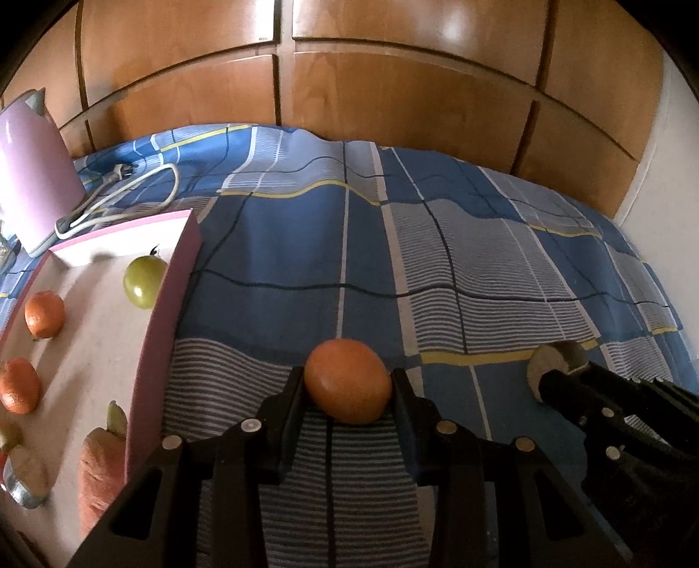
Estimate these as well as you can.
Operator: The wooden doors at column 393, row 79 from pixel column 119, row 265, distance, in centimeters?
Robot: They're about 38.6cm apart.
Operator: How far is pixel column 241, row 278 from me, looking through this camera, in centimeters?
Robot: Around 16.3cm.
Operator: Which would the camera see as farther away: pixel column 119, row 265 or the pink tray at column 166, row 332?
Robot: Pixel column 119, row 265 is deeper.
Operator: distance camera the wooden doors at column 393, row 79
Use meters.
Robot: 0.266m, roughly.
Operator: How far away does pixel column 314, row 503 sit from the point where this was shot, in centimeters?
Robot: 8.4cm.
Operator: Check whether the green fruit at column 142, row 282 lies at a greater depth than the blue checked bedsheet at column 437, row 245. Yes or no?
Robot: no
